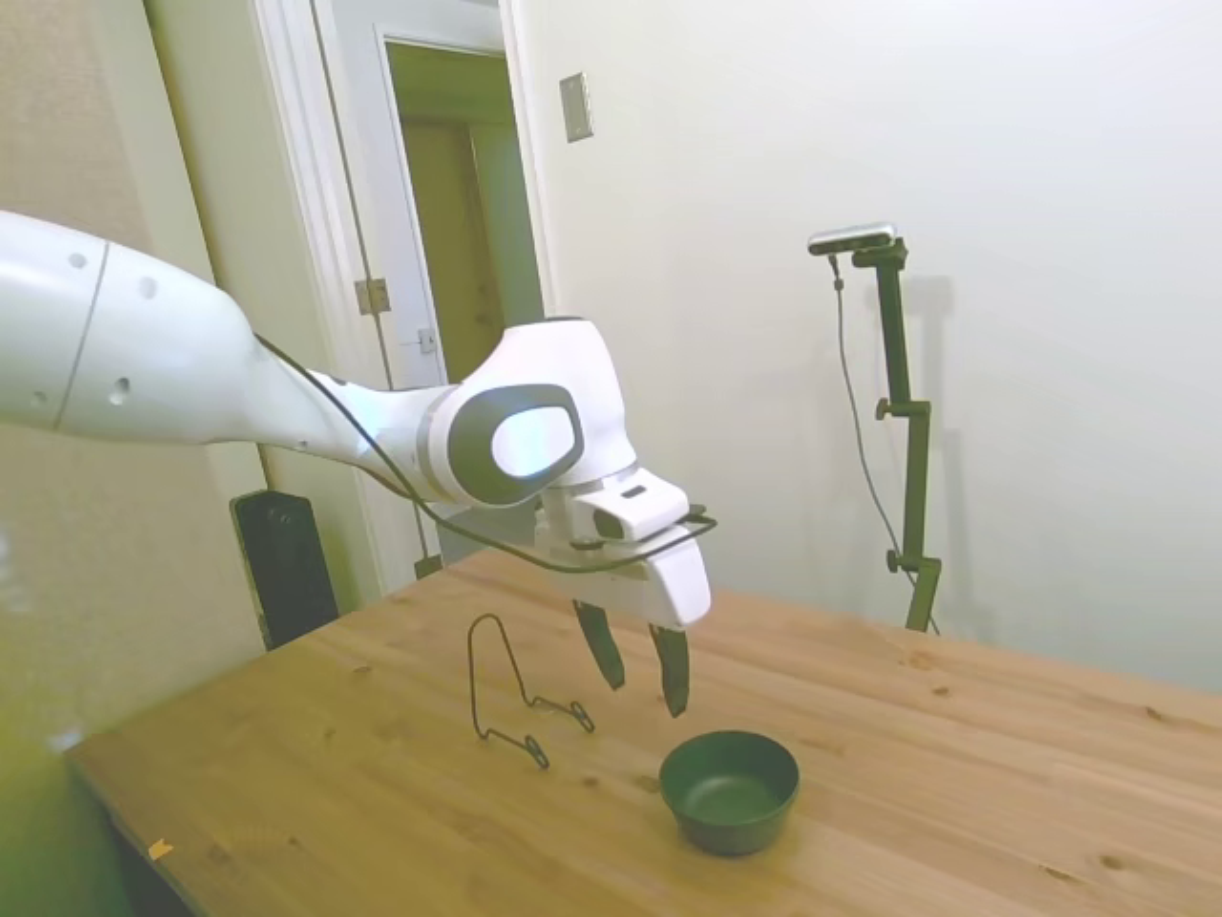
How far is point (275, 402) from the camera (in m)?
0.536
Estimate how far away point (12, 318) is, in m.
0.360
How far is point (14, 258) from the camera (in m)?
0.364
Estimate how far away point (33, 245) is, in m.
0.372
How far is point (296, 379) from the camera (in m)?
0.554
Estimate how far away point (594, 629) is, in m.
0.708
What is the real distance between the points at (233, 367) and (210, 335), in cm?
2.4
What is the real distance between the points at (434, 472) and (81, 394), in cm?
22.4
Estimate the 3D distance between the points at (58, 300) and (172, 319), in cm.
4.9
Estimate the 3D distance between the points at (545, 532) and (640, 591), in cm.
13.0
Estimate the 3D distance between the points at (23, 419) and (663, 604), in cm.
42.2
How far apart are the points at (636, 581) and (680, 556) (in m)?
0.050
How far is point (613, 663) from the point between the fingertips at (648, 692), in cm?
4.5
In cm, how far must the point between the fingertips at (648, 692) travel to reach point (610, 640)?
5.9
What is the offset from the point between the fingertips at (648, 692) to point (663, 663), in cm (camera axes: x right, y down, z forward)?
1.0, -4.2, -5.7
